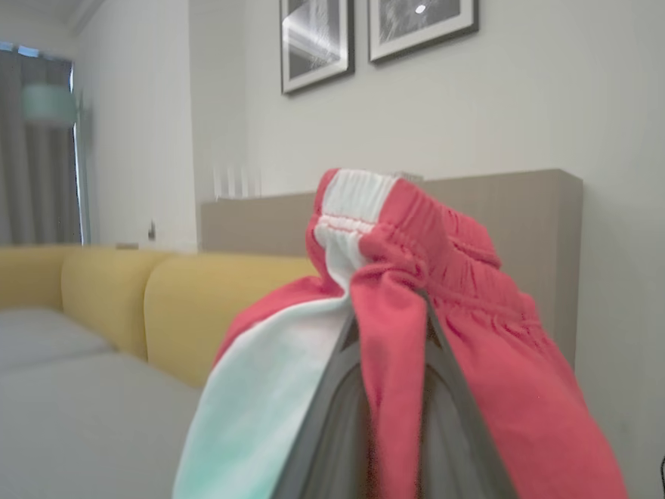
### What is the depth value of the point at (423, 39)? Roughly is fine. Reply in plain English.
The point at (423, 39) sits about 4 ft away.

### Is the point at (369, 88) located more distant from the camera compared to the point at (37, 406)? Return a boolean.
True

### How far is the point at (369, 88) from the point at (260, 1)? Roughly is fine. Reply in plain English.
I'd say 3 ft.

### Find the depth of the point at (260, 1). Roughly is fine. Reply in plain English.
About 6 ft from the camera.

### Work out how far the point at (161, 56) is from the camera's viewpoint. Roughly is fine. Reply in plain English.
6 ft or so.

### Could you work out the distance between the point at (27, 216) and the point at (37, 406)? Roughly is fine. Reply in plain English.
About 8 ft, straight-line.

### Report the point-to-point distance between the point at (280, 78) and the point at (161, 56). Roughly is fine. Reply in plain English.
Best guess: 2 ft.

